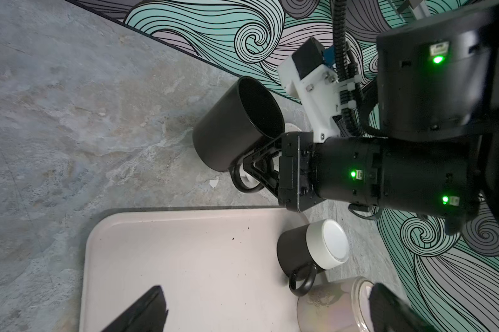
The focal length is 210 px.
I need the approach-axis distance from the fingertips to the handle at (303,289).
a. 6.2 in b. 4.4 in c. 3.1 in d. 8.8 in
a.
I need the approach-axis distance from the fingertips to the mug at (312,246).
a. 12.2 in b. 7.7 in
b.
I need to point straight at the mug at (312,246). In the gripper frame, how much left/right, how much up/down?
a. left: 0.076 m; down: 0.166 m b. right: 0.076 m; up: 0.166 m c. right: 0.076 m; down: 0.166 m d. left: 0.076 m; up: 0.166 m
c.
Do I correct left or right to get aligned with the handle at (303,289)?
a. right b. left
a.
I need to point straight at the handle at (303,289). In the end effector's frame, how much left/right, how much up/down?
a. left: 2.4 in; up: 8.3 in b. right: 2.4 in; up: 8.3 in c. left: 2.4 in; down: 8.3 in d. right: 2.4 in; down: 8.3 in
d.
